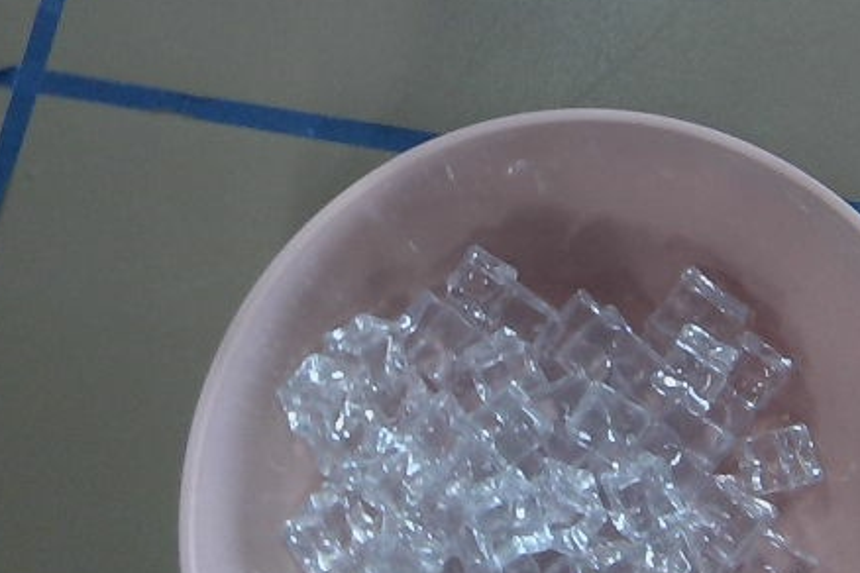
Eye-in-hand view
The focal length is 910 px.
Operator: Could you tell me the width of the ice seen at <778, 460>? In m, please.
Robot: around 0.026 m
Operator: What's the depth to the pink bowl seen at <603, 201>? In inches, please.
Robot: around 11.0 in
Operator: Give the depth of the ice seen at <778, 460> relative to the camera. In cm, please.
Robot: around 28.5 cm
